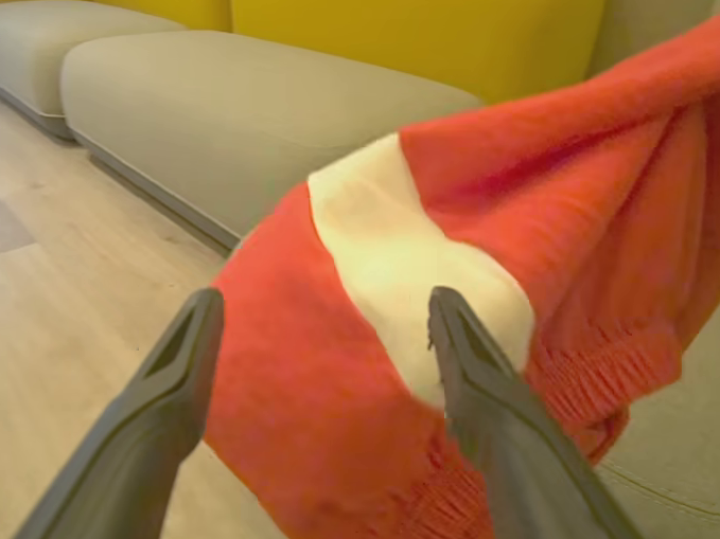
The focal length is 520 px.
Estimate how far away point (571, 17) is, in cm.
113.7
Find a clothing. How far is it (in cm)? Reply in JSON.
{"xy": [564, 195], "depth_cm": 13.3}
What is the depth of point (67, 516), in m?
0.064
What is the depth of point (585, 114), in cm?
13.4
